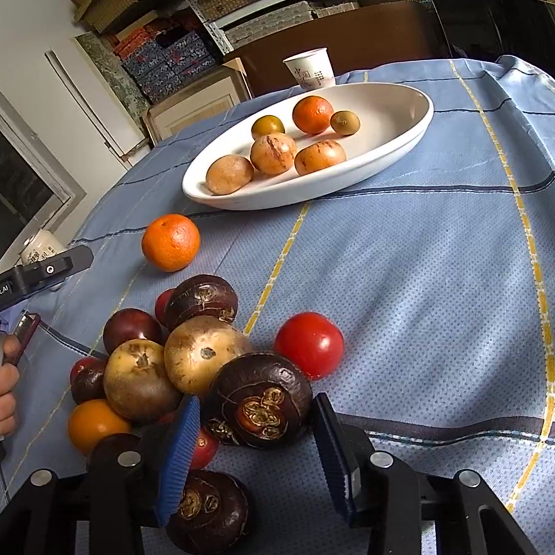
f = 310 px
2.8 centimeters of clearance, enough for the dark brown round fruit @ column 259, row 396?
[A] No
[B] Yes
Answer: A
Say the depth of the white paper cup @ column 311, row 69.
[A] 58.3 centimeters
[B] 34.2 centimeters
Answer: B
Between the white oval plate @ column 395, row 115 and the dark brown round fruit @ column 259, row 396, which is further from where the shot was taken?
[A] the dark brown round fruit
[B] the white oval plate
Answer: B
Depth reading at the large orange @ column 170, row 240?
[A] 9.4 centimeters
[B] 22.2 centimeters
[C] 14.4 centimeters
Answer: B
